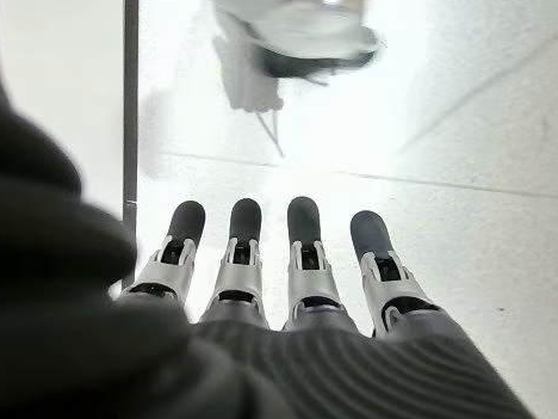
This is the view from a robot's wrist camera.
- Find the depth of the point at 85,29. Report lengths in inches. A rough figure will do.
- 15 inches
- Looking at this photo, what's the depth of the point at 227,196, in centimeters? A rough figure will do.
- 57 centimeters
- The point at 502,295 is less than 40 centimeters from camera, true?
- no
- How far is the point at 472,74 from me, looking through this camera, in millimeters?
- 525 millimeters
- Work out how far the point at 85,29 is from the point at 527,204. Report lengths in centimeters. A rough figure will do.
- 62 centimeters
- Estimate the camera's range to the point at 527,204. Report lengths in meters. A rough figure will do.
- 0.54 meters
